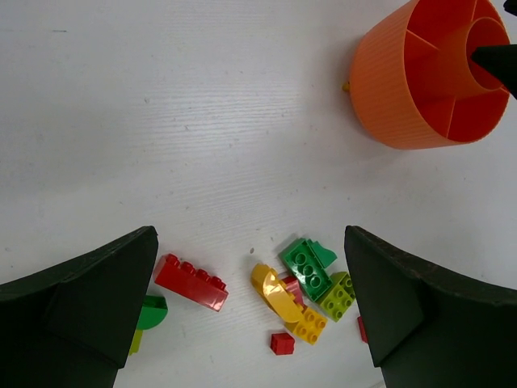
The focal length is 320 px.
Measured lengthwise in real life, which is shorter, the tiny red brick at (283,343) or the green brick at (300,259)?
the tiny red brick
To head to the tiny red brick at (283,343), should the green brick at (300,259) move down or up in the image?
down
